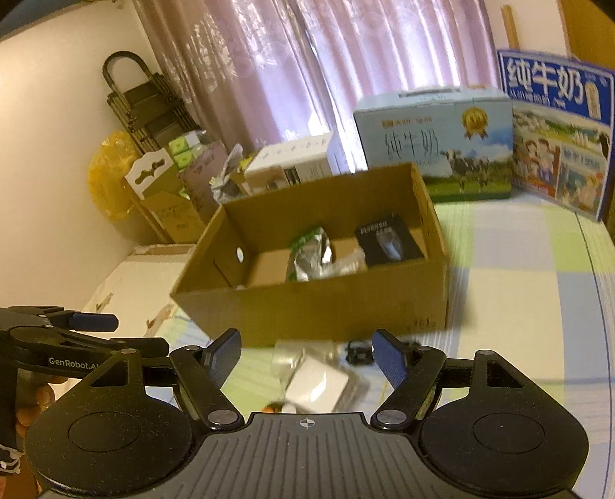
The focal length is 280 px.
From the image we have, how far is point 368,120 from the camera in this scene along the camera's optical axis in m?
0.420

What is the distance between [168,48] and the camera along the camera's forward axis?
1.301m

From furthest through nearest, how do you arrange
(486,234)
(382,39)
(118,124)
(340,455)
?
(118,124)
(382,39)
(486,234)
(340,455)

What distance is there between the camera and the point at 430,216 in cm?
30.5

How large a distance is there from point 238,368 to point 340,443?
0.368 meters

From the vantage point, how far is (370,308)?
0.301 meters

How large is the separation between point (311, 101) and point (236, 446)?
1.570m

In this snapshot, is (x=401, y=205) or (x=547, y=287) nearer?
(x=547, y=287)

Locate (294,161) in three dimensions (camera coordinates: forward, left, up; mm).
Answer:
(520, 24, 198)

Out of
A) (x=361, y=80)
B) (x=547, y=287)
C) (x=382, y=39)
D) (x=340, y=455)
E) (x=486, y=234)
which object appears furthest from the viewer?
(x=361, y=80)

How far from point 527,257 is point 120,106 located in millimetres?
1972

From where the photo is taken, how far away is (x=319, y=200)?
1.498ft

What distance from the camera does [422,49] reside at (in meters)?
0.935

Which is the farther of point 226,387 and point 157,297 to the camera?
point 157,297

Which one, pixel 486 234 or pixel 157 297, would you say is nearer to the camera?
pixel 486 234

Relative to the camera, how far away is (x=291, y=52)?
1159 mm

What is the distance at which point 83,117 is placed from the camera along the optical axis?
1120 mm

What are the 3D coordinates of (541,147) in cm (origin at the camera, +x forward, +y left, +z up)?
(35.0, -41.4, 20.9)

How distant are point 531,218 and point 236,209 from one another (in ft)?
1.733

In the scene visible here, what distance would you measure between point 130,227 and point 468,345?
5.898 feet

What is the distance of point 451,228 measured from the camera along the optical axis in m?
0.442

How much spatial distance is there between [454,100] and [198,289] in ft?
1.592

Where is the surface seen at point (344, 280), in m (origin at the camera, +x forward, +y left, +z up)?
(0.275, -0.036, -0.014)
